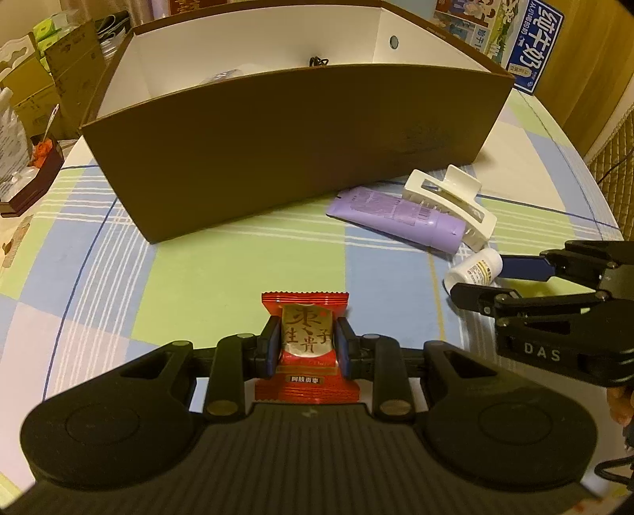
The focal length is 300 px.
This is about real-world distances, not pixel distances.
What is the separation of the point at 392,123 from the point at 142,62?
308 mm

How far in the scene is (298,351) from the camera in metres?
0.14

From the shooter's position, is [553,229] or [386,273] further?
[553,229]

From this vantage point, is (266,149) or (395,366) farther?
(266,149)

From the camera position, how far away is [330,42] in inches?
13.36

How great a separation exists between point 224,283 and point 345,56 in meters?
0.37

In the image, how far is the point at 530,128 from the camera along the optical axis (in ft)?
1.17

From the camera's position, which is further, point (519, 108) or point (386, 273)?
point (519, 108)

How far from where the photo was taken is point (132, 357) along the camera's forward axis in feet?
0.54

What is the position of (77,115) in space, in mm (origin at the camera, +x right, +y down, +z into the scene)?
(-822, -485, 721)

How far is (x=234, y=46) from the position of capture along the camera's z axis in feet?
0.99

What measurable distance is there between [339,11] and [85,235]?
1.318ft

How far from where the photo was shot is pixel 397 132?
20.7cm

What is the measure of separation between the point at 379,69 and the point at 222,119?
9.8 cm

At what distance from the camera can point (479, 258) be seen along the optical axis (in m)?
0.19

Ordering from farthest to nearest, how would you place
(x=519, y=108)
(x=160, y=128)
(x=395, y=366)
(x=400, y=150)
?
(x=519, y=108) → (x=400, y=150) → (x=160, y=128) → (x=395, y=366)

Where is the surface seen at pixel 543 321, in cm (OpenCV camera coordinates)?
(11.1, 3.3, 10.4)

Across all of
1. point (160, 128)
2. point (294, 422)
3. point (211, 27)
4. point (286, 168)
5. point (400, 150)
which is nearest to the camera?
point (294, 422)

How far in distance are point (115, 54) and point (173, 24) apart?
116 mm

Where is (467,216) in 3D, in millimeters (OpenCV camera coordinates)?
(127, -28, 212)

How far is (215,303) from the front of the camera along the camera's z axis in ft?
0.63

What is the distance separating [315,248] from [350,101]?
108mm

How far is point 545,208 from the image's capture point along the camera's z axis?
0.26 meters
